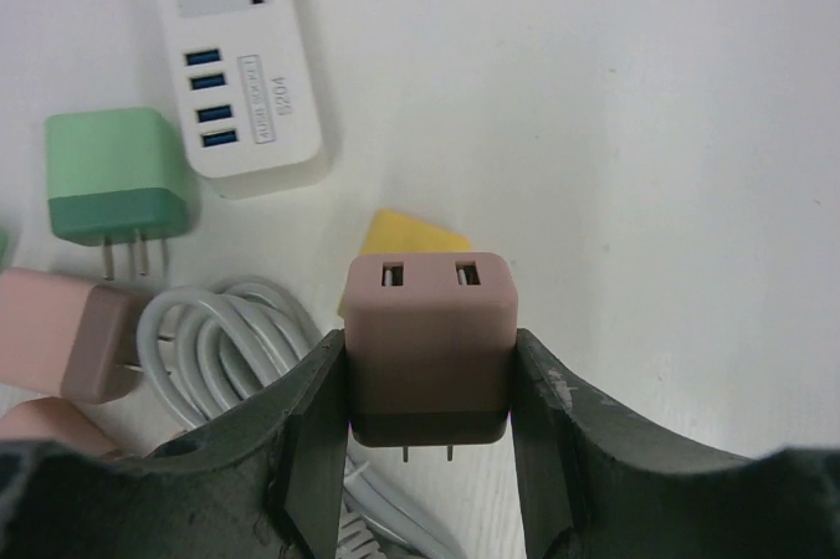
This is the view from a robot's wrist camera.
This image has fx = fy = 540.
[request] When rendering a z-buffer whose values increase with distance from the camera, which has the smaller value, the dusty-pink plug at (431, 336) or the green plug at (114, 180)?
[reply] the dusty-pink plug
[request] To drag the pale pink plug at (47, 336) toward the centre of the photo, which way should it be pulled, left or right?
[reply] right
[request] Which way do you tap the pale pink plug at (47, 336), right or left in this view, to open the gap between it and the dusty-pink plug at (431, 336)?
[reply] left
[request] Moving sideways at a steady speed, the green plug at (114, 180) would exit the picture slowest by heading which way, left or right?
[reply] right
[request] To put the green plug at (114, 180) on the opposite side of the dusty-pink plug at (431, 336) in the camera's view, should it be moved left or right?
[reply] right
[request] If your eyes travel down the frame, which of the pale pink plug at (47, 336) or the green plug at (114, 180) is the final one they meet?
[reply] the pale pink plug
